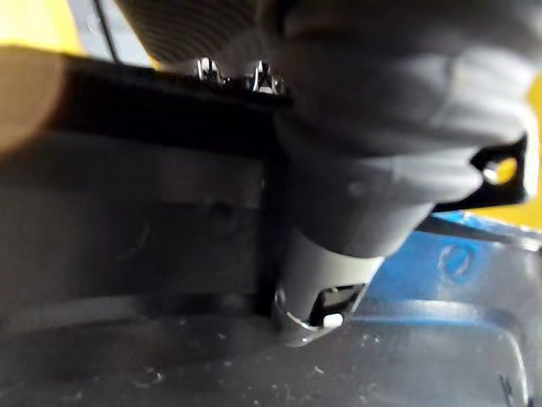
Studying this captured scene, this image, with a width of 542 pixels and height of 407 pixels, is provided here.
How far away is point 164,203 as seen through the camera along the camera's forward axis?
0.105m

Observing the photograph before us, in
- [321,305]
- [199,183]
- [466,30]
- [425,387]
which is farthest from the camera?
[425,387]

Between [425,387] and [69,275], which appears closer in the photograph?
[69,275]

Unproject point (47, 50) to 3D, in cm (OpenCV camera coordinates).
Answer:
(-7.8, -5.3, 8.4)

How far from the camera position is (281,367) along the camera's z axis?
12.8cm

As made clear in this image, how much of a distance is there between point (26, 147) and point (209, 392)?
0.129 metres

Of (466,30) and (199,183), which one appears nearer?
(466,30)

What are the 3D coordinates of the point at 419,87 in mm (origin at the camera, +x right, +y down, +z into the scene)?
(23, -20, 42)

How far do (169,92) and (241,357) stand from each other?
0.120 metres

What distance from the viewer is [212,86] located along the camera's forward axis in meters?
0.097

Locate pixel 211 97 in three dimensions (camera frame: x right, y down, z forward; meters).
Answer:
(-0.025, -0.042, 0.097)

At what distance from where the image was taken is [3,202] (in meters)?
0.092

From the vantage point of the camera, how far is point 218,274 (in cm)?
11.6

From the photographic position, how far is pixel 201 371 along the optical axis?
0.122 metres

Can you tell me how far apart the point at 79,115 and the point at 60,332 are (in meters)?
0.089

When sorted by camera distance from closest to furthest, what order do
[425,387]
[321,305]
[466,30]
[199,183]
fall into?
[466,30] → [321,305] → [199,183] → [425,387]

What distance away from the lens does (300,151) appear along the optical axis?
0.063 metres

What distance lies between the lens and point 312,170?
6.2 cm

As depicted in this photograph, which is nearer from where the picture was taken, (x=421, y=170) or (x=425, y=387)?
(x=421, y=170)

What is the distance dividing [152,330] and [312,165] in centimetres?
10.7

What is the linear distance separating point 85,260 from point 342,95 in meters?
0.114

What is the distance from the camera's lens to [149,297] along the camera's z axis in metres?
0.112
